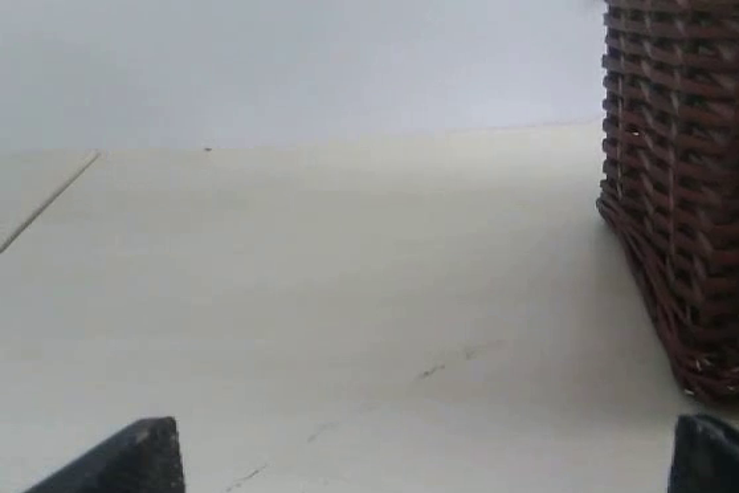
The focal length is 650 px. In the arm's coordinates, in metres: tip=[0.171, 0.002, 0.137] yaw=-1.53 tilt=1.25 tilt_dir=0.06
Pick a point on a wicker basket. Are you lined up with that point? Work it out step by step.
Wicker basket: at (725, 184)
Where the gripper would land, going straight down: below the picture
Offset right in the picture: about 0.132 m
Offset up in the picture: about 0.186 m
Picture right, in the arm's axes = (cos(yaw), sin(yaw)) = (cos(-1.53), sin(-1.53)) = (0.041, -0.999)
Picture up, in the arm's axes = (-sin(yaw), cos(yaw)) = (0.999, 0.041)
Move = offset right * picture right + offset up * picture up = 0.132 * (0.041, -0.999) + 0.186 * (0.999, 0.041) = (0.191, -0.124) m
New position = tip + move = (0.171, 0.002) + (0.191, -0.124) = (0.362, -0.122) m
Length of the move = sqrt(0.191^2 + (-0.124)^2) = 0.228 m
Lined up (within 0.02 m)? 0.228 >= 0.02, so no
